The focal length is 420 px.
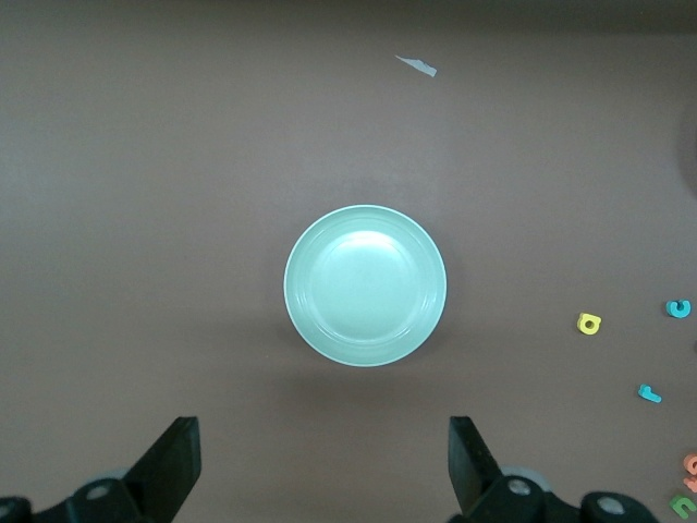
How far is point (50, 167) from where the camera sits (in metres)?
0.547

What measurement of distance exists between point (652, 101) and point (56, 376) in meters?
0.846

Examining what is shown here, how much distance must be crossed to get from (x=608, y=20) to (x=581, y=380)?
451mm

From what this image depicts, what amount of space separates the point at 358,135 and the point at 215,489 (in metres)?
0.502

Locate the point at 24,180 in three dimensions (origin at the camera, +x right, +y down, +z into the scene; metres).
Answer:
(-0.429, -0.113, 0.548)

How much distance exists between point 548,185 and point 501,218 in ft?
0.233

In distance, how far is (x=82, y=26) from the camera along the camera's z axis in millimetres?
538

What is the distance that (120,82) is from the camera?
539mm

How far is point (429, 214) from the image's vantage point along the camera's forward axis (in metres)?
0.534

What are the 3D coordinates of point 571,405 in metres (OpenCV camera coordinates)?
(0.282, 0.179, 0.538)

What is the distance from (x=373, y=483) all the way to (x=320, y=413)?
0.115 metres

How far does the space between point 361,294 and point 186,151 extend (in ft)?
0.948

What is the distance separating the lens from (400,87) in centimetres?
52.7

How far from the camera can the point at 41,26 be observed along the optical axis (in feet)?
1.770

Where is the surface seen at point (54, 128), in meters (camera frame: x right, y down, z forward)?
(-0.386, -0.180, 0.544)

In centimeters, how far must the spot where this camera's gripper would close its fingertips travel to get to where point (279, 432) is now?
42.7

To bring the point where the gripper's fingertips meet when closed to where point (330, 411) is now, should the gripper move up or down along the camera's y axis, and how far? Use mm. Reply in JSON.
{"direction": "down", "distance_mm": 127}

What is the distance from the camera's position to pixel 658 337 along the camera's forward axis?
531 millimetres

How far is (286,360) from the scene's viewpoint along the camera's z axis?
548 mm

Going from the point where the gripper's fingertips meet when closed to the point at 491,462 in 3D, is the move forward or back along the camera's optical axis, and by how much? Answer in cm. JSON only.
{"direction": "back", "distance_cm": 4.7}

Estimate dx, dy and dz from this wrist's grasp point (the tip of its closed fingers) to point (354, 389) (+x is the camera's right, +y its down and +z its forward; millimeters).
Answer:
(14, 97, 382)

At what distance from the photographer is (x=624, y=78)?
51.9 cm
